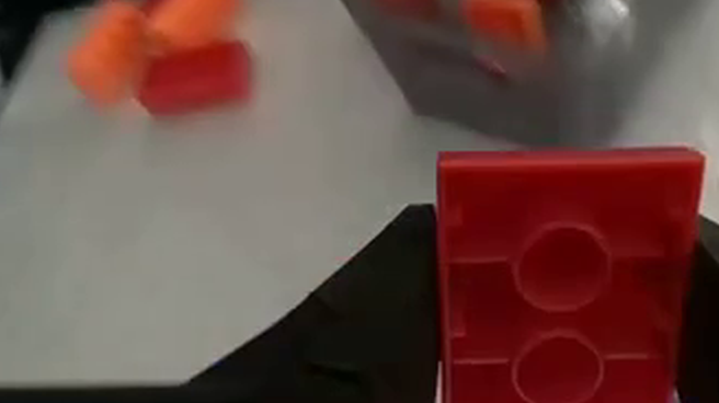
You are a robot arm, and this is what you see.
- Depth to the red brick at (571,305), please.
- Approx. 8.9 cm
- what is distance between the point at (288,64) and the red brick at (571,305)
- Approx. 37.2 cm
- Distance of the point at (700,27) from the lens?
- Approx. 33.9 cm
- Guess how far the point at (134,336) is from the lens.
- Approx. 36.1 cm
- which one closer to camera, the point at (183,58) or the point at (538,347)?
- The point at (538,347)
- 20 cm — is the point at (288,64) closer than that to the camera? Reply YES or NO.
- NO
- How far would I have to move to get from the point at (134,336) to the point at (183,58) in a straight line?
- Approx. 16.4 cm
